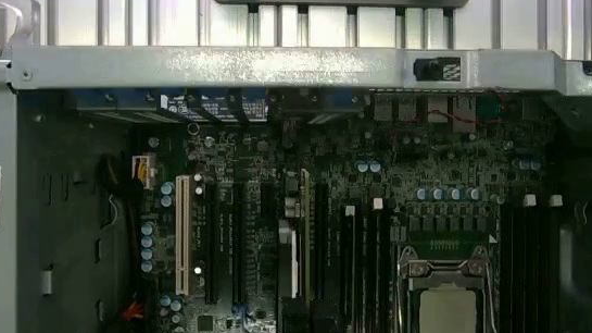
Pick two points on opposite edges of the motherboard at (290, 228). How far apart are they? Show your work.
Actual size ≈ 27.3 cm
Endpoints: (141, 227), (501, 231)
Size in pixels = √((501 − 141)² + (231 − 227)²) = 360 px
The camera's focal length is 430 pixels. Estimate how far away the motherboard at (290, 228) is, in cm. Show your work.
Distance = focal length × actual size ÷ size in pixels = 430 × 27.3 ÷ 360 = 32.6 cm
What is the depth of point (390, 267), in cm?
32.7
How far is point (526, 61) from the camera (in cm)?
17.8
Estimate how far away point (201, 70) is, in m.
0.172
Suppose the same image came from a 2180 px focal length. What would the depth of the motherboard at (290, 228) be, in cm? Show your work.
Distance = focal length × actual size ÷ size in pixels = 2180 × 27.3 ÷ 360 = 165.3 cm
